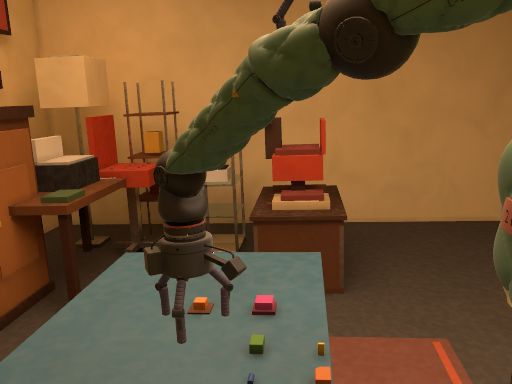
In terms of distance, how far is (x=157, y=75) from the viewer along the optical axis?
475.4 cm

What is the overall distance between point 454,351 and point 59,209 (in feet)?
7.839

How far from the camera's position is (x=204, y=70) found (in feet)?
15.399

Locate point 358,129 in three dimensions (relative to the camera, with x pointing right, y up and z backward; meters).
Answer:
(1.032, 0.630, -4.653)

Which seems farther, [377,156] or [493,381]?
[377,156]

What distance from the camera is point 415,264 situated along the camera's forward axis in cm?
360.1

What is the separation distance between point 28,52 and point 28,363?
4436 mm

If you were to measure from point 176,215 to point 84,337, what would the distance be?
2.019 ft

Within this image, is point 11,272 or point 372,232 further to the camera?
point 372,232

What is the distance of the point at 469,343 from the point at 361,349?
586 mm

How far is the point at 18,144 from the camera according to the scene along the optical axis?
3.003 m

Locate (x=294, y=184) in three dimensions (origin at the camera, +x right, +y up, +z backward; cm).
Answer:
(27.9, 5.4, -334.5)

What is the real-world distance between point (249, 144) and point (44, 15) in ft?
8.160

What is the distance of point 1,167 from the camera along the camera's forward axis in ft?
9.292

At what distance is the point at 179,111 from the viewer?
15.769ft

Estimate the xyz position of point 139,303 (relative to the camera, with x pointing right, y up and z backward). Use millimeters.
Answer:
(-323, -309, -1279)

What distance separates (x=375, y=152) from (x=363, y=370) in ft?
9.331

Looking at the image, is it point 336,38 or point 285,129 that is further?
point 285,129

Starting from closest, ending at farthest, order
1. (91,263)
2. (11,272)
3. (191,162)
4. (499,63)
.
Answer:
(191,162) → (11,272) → (91,263) → (499,63)

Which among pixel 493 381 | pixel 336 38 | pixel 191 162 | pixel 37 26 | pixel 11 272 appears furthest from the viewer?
pixel 37 26

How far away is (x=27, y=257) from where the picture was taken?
3.062 meters

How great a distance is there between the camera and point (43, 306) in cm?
311.3

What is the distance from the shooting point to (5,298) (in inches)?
112.17
